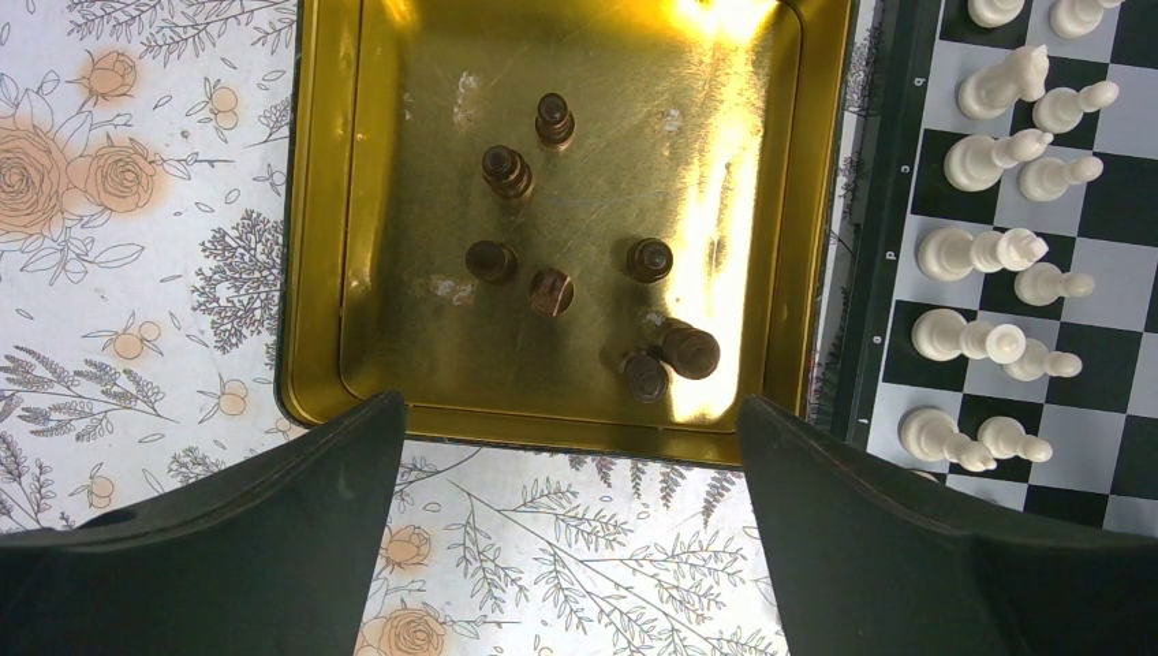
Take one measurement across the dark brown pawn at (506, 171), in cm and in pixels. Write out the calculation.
True size ≈ 1.5 cm
Edge pixels: (488, 184), (524, 160)
Apparent size = √((524 − 488)² + (184 − 160)²) = 43 px
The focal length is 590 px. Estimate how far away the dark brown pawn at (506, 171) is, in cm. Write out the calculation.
Depth = focal length × true size ÷ apparent size = 590 × 1.5 ÷ 43 = 20.6 cm
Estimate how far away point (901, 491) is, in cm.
8.5
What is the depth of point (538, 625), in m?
0.244
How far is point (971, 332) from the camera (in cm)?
19.1
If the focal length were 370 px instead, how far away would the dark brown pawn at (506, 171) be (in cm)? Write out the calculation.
Depth = focal length × true size ÷ apparent size = 370 × 1.5 ÷ 43 = 12.9 cm
